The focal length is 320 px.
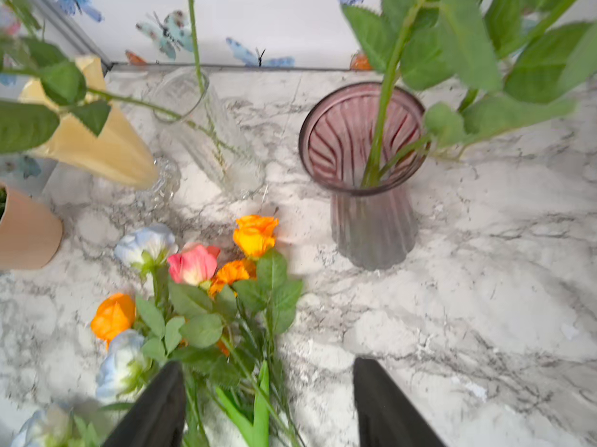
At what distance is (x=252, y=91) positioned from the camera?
57.8 centimetres

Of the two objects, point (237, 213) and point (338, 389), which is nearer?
point (338, 389)

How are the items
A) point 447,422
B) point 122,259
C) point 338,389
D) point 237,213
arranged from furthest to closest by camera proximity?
1. point 237,213
2. point 122,259
3. point 338,389
4. point 447,422

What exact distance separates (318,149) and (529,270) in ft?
0.916

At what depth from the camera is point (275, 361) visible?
395 mm

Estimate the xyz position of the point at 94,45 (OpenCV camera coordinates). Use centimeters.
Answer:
(-49.1, -40.1, 69.5)

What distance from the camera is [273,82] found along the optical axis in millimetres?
574

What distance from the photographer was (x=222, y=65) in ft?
2.090

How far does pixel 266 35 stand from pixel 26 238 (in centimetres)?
51.9

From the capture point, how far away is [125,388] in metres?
0.405

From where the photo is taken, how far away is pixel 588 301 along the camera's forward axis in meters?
0.371

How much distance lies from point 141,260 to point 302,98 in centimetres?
35.5

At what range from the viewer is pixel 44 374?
0.479 meters

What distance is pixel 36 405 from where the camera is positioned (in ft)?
1.531

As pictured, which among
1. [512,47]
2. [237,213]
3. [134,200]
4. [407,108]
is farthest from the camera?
[134,200]

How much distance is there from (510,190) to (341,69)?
0.311m

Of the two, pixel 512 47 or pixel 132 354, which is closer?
pixel 512 47

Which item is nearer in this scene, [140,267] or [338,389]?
[338,389]

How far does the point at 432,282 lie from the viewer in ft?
1.323

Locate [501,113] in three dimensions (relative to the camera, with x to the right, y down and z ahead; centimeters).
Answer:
(9.1, -4.7, 15.5)

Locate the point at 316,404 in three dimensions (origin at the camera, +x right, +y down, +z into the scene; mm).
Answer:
(18, 191, 390)

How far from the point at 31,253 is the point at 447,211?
645 millimetres

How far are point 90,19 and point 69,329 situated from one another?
0.596 meters
